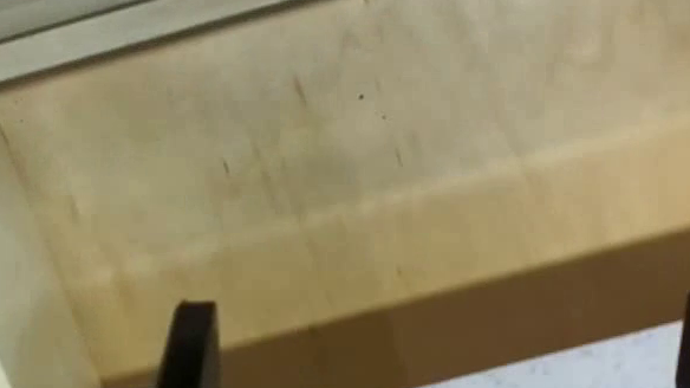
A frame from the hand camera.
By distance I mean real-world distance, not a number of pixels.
Euclidean point (112, 43)–point (49, 273) ... 14.8 cm
estimated depth of the pulled-out wooden drawer at (410, 137) ... 37.5 cm
point-to-point distance the pulled-out wooden drawer at (410, 137)–point (366, 227) ... 4.4 cm
